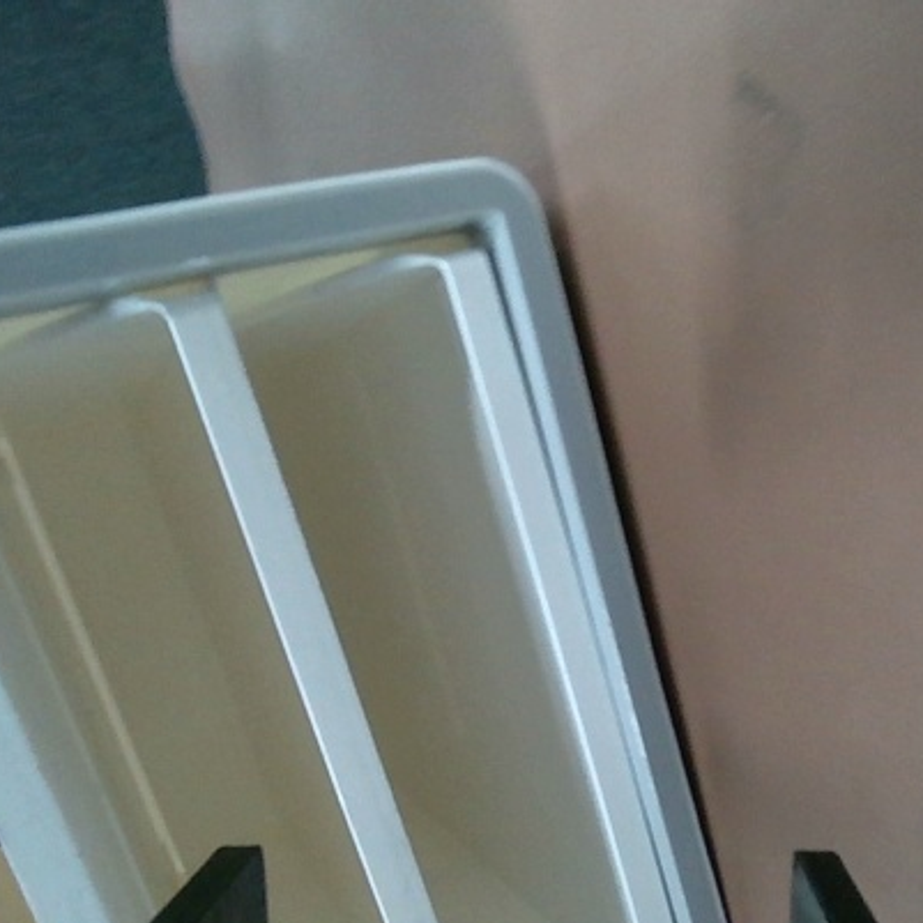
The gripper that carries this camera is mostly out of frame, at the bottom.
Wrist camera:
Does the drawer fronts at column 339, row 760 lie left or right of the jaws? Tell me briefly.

left

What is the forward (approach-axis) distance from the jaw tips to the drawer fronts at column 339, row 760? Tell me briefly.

Roughly 0.039 m ahead of the tips.

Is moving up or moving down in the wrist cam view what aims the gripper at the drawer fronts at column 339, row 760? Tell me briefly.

Up, in its own frame.

